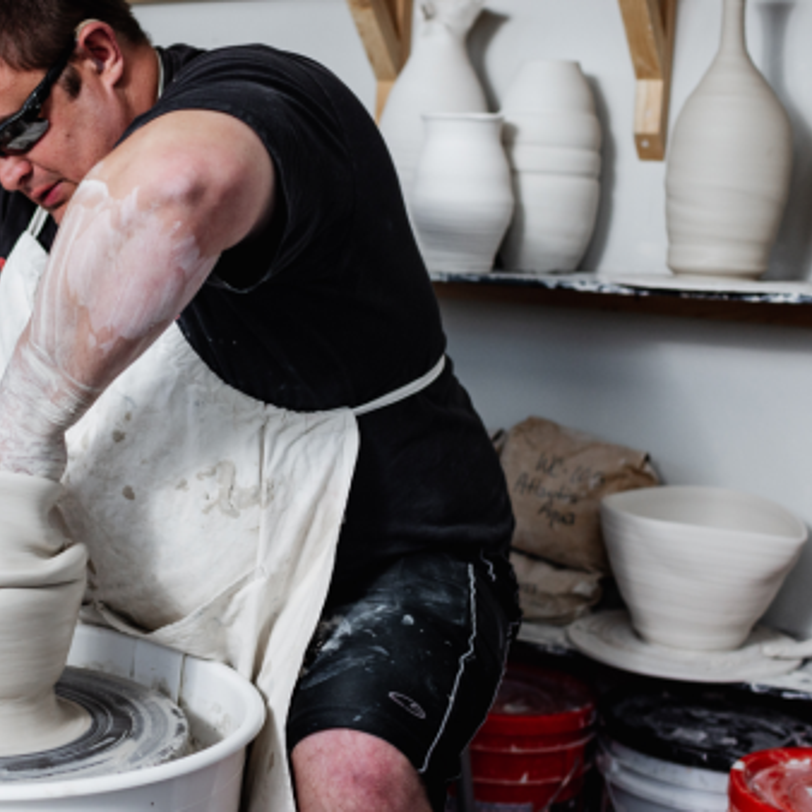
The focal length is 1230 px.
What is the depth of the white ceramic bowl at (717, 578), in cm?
206.4
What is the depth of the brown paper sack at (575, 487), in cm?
225.4
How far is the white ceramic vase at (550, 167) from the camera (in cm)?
219.1
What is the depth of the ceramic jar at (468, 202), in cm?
214.8
